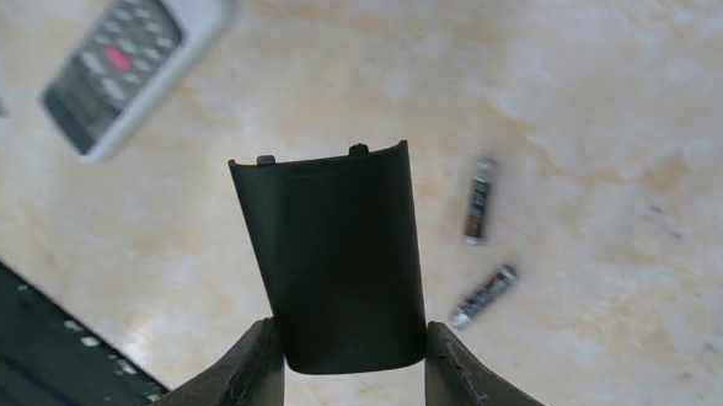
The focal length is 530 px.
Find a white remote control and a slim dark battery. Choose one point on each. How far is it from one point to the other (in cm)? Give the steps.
White remote control: at (167, 14), depth ≈ 27.8 cm
Slim dark battery: at (482, 180), depth ≈ 26.3 cm
Gap in the image plane ≈ 18.6 cm
Depth gap = 27.8 - 26.3 = 1.5 cm
Straight-line distance = sqrt(gap in the image plane^2 + depth gap^2) = sqrt(18.6^2 + 1.5^2) = 18.7 cm
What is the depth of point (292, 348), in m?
0.134
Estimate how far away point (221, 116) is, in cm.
30.2
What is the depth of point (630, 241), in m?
0.257
